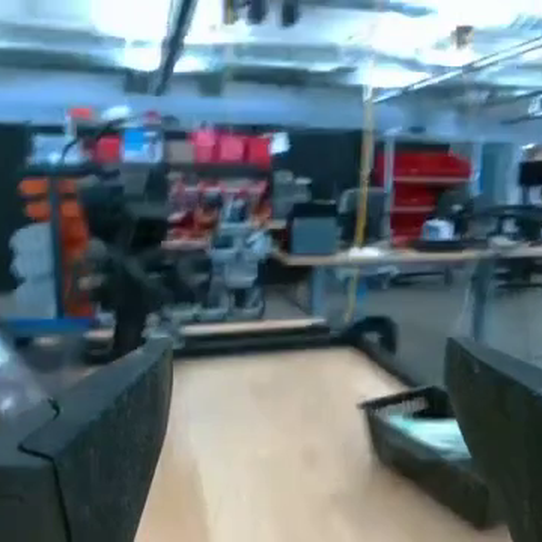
Input: How far off is the black basket seen at 446,476 from the hand's fingertips?
A: 0.688 m B: 0.344 m C: 0.487 m D: 0.243 m
Output: B
